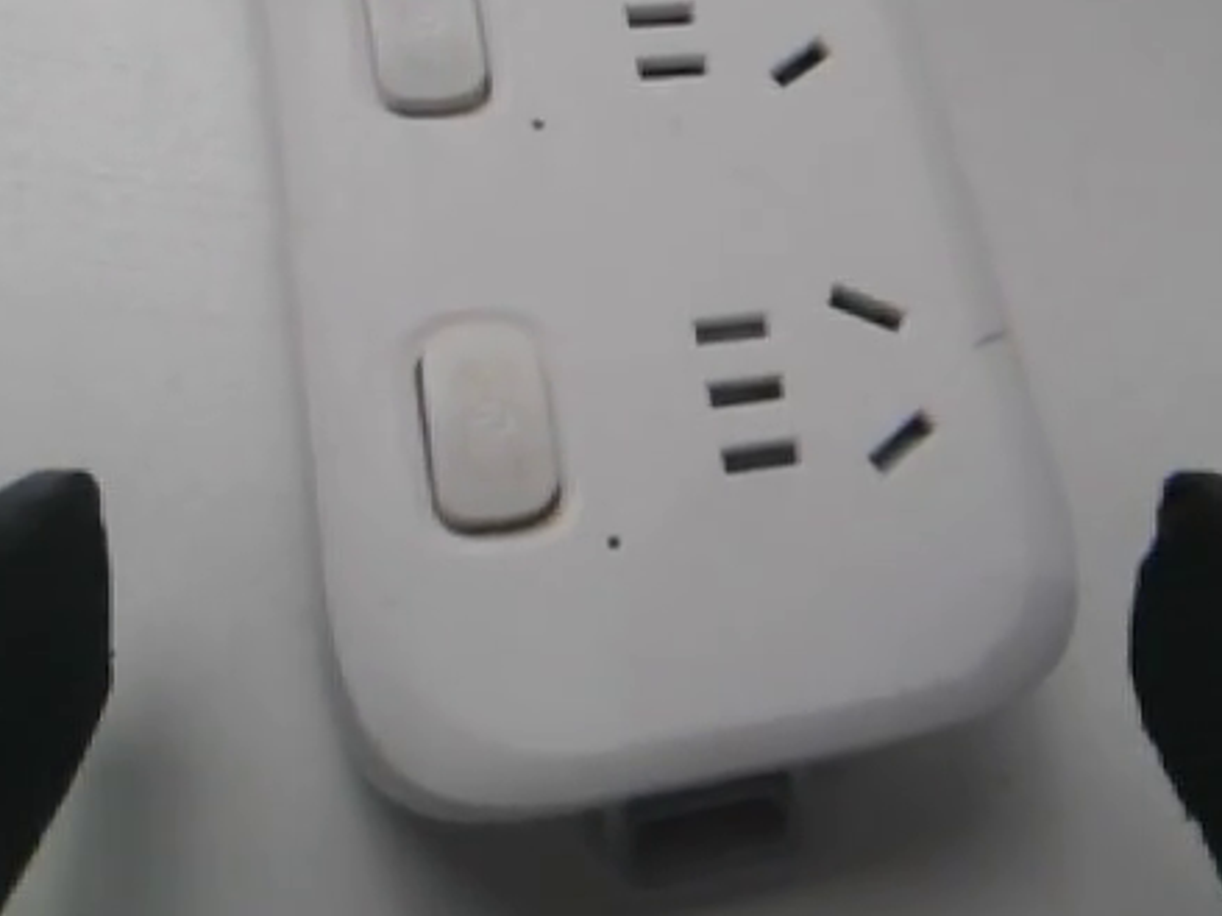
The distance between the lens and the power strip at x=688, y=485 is 12.0 cm.
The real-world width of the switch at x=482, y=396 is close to 1.1 cm.
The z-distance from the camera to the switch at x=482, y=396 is 11.9 cm.
